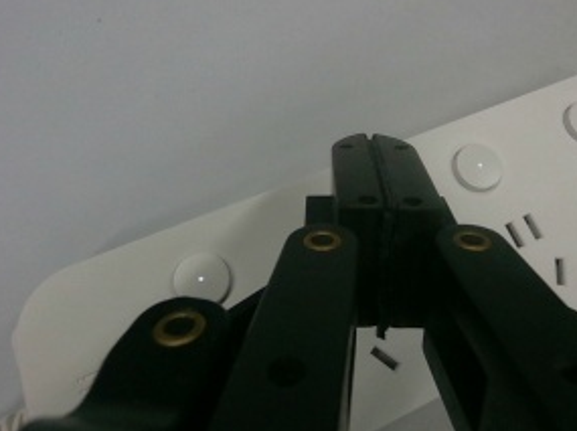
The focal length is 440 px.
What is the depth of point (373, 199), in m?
0.09
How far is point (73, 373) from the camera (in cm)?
10.4
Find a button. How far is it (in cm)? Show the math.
Location: (203, 276)
Endpoints: (174, 269), (231, 281)
Size in the image = sqrt((231 - 174)**2 + (281 - 269)**2) = 58 px
Real size ~ 1.5 cm
Depth = focal length * real size / size in the image = 440 * 1.5 / 58 = 11.4 cm
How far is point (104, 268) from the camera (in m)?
0.11
